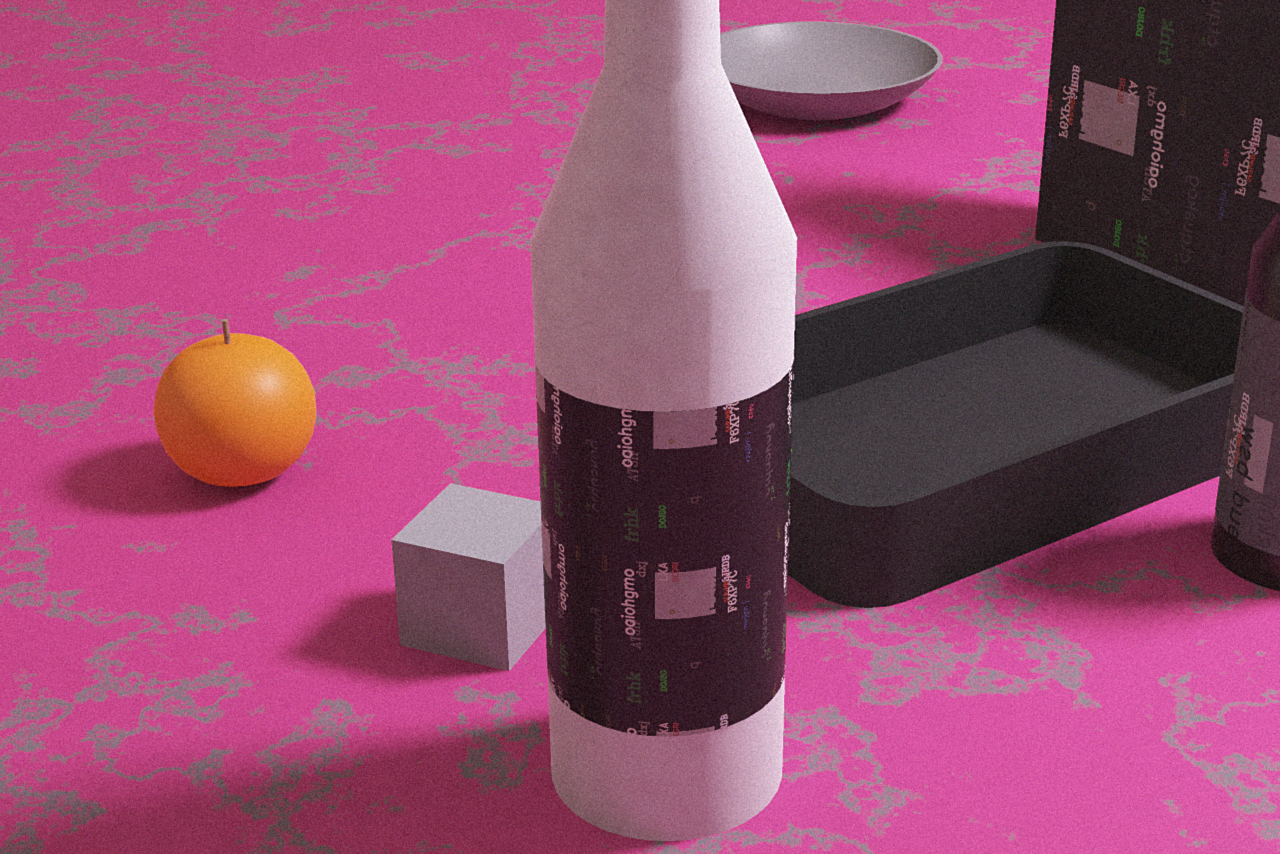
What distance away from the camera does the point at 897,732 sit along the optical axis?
2.144ft

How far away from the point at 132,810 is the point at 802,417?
1.164 feet

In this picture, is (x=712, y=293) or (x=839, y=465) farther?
(x=839, y=465)

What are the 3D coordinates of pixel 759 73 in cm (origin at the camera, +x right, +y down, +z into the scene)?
(8.0, -23.6, 129.5)

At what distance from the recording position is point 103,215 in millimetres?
1095

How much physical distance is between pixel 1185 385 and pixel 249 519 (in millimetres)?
420

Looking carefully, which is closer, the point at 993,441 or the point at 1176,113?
the point at 993,441

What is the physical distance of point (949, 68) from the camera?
132.7cm

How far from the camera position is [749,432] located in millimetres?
548

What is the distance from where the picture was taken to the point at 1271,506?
71.7cm

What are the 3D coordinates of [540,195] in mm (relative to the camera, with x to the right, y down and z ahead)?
(-57, -133, 1116)

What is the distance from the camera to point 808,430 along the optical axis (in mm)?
844

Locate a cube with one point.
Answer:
(471,577)

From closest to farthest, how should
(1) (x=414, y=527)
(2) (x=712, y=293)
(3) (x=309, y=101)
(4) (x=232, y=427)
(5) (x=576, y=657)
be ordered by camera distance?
(2) (x=712, y=293) → (5) (x=576, y=657) → (1) (x=414, y=527) → (4) (x=232, y=427) → (3) (x=309, y=101)

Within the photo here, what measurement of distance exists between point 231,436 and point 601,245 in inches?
11.84

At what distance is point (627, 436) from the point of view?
541 millimetres

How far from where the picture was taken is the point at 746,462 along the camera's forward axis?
0.552 metres

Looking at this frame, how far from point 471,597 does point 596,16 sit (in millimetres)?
857
